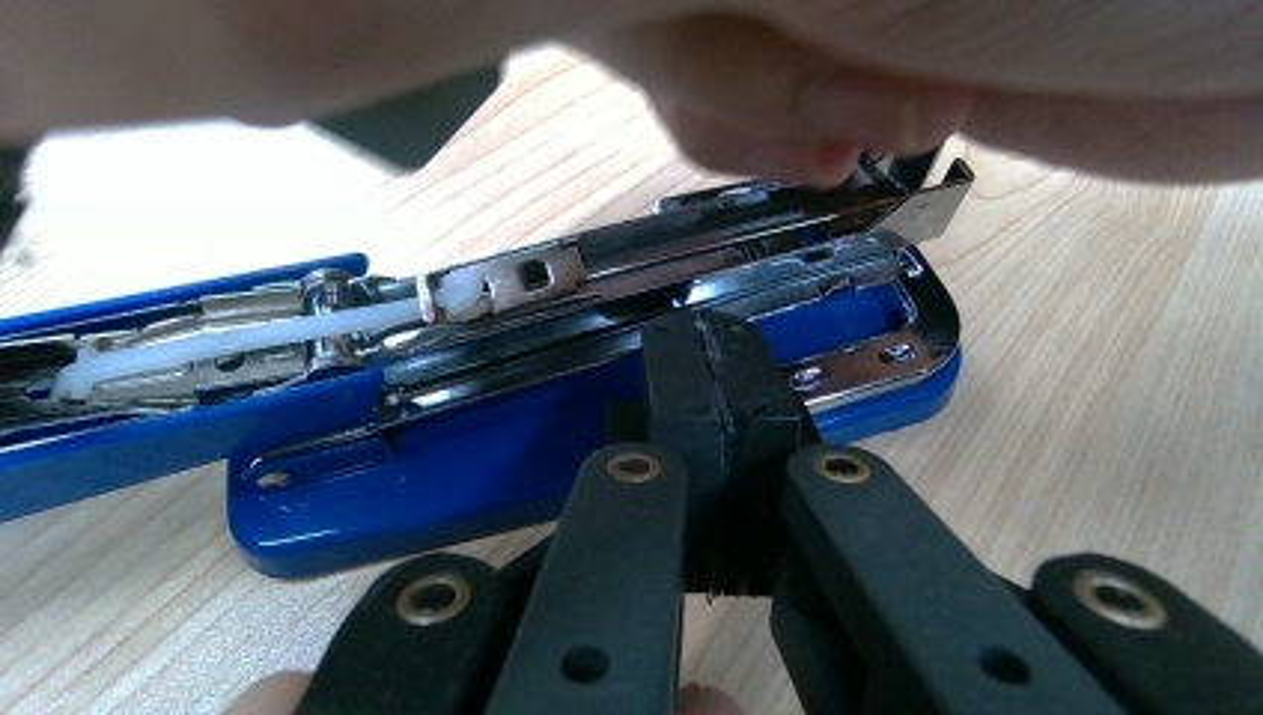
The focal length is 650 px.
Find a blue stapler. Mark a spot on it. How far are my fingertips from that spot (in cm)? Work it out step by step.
Where the fingertips would meet: at (689, 369), depth ≈ 11.2 cm
Blue stapler: at (397, 400), depth ≈ 9.8 cm
Forward = object depth − fingertip depth = 9.8 − 11.2 = -1.4 cm
Right of the fingertips ≈ -4.6 cm
Down from the fingertips ≈ 0.5 cm
Total distance = √(forward² + right² + down²) = √((-1.4)² + (-4.6)² + 0.5²) = 4.8 cm
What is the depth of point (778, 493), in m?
0.071
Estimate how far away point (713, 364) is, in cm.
7.9
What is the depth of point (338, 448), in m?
0.099
